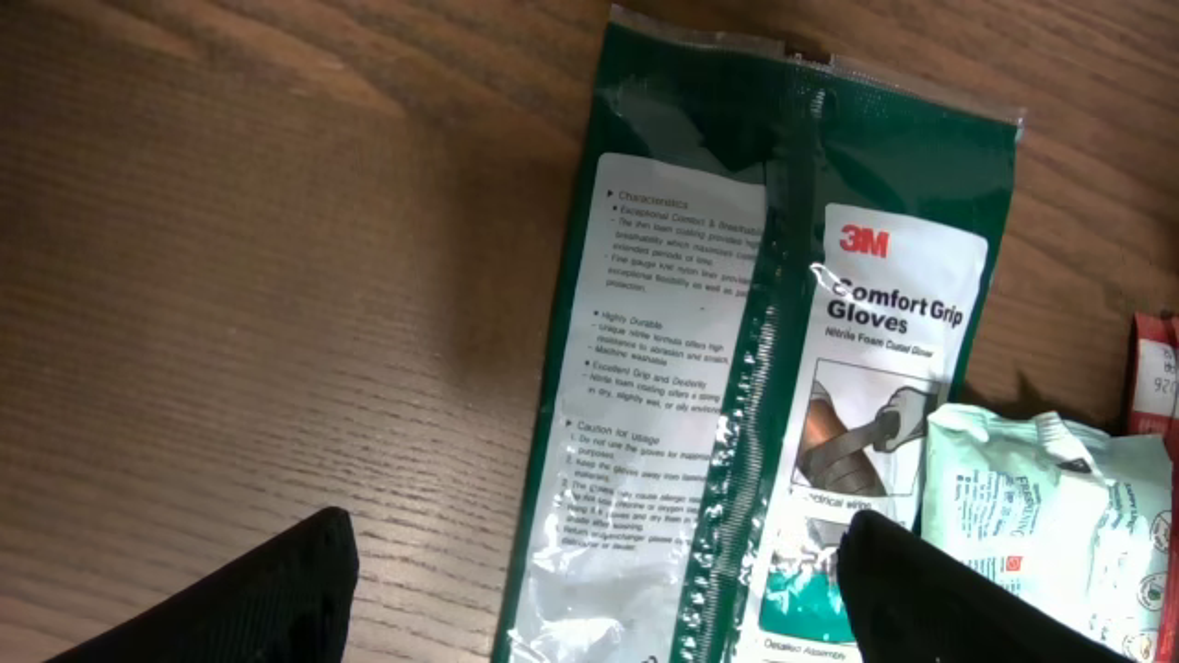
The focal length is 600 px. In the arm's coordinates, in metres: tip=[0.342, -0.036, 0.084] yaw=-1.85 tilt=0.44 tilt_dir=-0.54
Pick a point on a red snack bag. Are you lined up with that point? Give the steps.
Red snack bag: pixel (1152, 413)
Going straight down, the gripper lands at: (555, 436)
Error right in the image ≈ 0.204 m
Error up in the image ≈ 0.004 m
Image right, in the arm's axes = (cos(yaw), sin(yaw)) = (cos(-1.85), sin(-1.85)) = (-0.276, -0.961)
Image up, in the arm's axes = (-sin(yaw), cos(yaw)) = (0.961, -0.276)
Move = error right * image right + error up * image up = 0.204 * (-0.276, -0.961) + 0.004 * (0.961, -0.276) = (-0.052, -0.197) m
New position = tip + move = (0.342, -0.036) + (-0.052, -0.197) = (0.290, -0.233) m
Distance to move = sqrt((-0.052)^2 + (-0.197)^2) = 0.204 m
Lined up (within 0.02 m)? 0.204 >= 0.02, so no
